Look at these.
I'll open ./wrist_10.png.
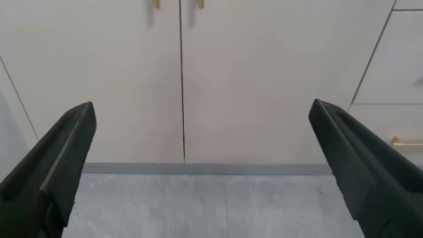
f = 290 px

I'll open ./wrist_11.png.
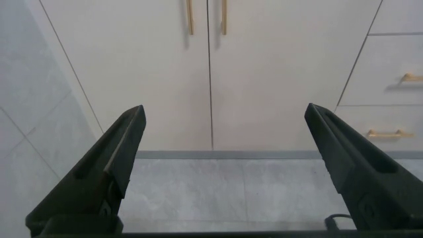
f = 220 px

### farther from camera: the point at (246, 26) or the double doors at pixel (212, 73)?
The double doors at pixel (212, 73)

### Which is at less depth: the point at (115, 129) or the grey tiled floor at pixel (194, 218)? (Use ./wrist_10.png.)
The point at (115, 129)

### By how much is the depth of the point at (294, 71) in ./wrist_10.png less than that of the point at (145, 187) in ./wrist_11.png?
21.3 centimeters

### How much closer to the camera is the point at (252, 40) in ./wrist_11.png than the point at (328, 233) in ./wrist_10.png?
28.9 centimeters

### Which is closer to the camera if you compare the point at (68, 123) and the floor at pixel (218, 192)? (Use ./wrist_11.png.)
The point at (68, 123)

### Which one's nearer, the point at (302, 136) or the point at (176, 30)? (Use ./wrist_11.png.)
The point at (176, 30)

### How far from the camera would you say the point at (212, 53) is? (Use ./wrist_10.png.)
About 60.7 centimeters

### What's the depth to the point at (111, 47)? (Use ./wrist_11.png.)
About 56.0 centimeters

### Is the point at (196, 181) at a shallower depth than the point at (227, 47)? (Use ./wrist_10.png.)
Nope

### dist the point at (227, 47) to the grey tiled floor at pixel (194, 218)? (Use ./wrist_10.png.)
About 50.7 centimeters

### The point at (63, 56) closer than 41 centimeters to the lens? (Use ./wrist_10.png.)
Nope

